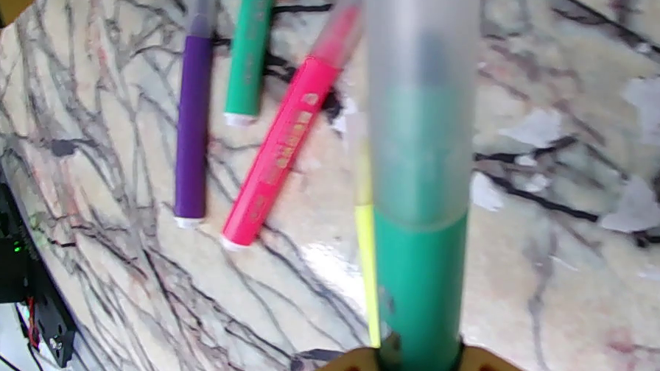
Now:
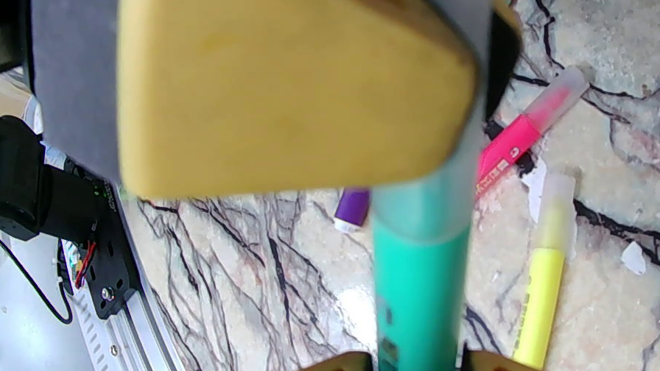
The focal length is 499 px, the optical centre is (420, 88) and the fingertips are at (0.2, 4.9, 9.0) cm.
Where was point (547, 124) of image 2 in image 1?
[343, 54]
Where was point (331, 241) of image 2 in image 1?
[187, 240]
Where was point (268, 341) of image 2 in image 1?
[175, 353]
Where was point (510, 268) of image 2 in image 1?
[347, 231]
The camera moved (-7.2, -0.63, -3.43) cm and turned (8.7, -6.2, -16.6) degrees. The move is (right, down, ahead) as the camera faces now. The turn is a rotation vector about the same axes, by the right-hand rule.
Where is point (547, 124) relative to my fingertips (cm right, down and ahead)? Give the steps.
Match in image 1: (343, 54)
Lens distortion: small
Without the rotation = (343, 54) rotated by (-8.7, 6.2, 16.6) degrees = (399, 116)
Parallax in x = 399 - 547 = -148 px
Pixels from centre = 399 - 420 = -21 px
Depth = (focal length × move right - pixels from centre × move ahead) / parallax = (499 × (-7.2) - (-21) × (-3.43)) / (-148) = (-3592.8 - 72.03) / (-148) = -3664.83 / (-148) = 24.8 cm
Right of the camera = (x - centre x) × depth / focal length = (547 - 420) × 24.8 / 499 = 6.3 cm
Down from the camera = (y - centre y) × depth / focal length = (124 - 88) × 24.8 / 499 = 1.8 cm
Offset = (right, down, depth) - fingertips = (6.3, 1.8, 24.8) - (0.2, 4.9, 9.0) = (6.1, -3.1, 15.8) cm
Between the fingers? no
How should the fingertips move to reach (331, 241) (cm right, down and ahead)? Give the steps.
Match in image 1: (187, 240)
Lens distortion: too large to triangulate
Depth ≈ 26.9 cm
Right of the camera ≈ -5.1 cm
Down from the camera ≈ 8.7 cm
Offset = (right, down, depth) - fingertips = (-5.1, 8.7, 26.9) - (0.2, 4.9, 9.0) = (-5.3, 3.8, 17.9) cm
Between the fingers? no
